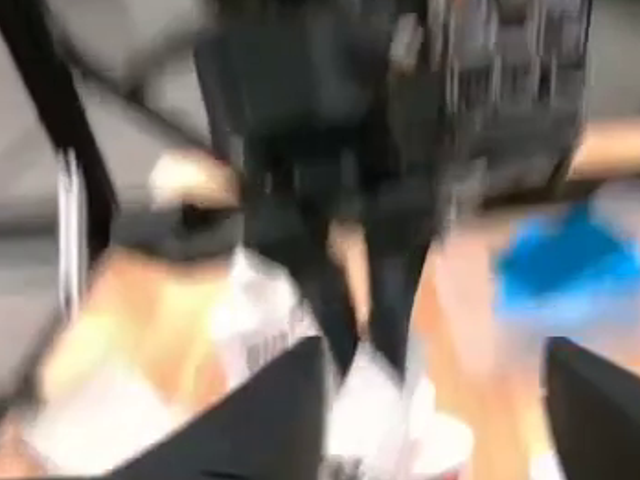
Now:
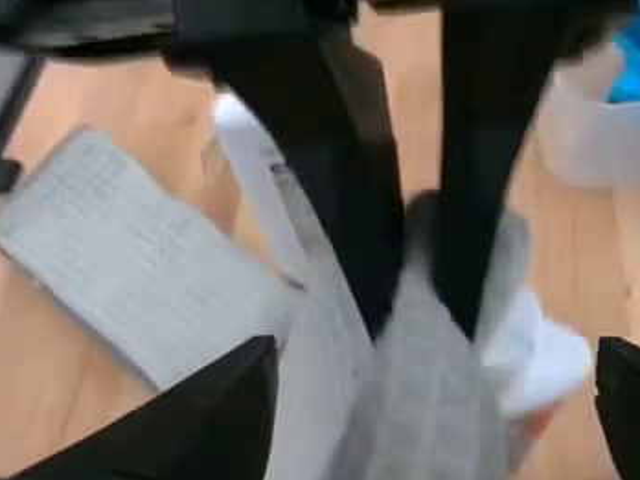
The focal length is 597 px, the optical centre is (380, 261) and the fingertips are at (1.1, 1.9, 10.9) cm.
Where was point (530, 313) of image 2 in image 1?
[428, 402]
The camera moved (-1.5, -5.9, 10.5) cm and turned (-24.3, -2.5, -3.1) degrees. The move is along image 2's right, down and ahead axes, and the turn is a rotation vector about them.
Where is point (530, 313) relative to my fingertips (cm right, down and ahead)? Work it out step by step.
Same point in image 1: (428, 402)
Lens distortion: small
Without the rotation = (428, 402) rotated by (24.3, 2.5, 3.1) degrees = (453, 148)
Parallax in y = 148 - 313 = -165 px
Pixels from centre = 148 - 261 = -113 px
Depth = (focal length × move down - pixels from centre × move ahead) / parallax = (597 × (-5.9) - (-113) × 10.5) / (-165) = (-3522.3 - (-1186.5)) / (-165) = -2335.8 / (-165) = 14.2 cm
Right of the camera = (x - centre x) × depth / focal length = (530 - 380) × 14.2 / 597 = 3.6 cm
Down from the camera = (y - centre y) × depth / focal length = (313 - 261) × 14.2 / 597 = 1.2 cm
Offset = (right, down, depth) - fingertips = (3.6, 1.2, 14.2) - (1.1, 1.9, 10.9) = (2.5, -0.7, 3.3) cm
Between the fingers? no
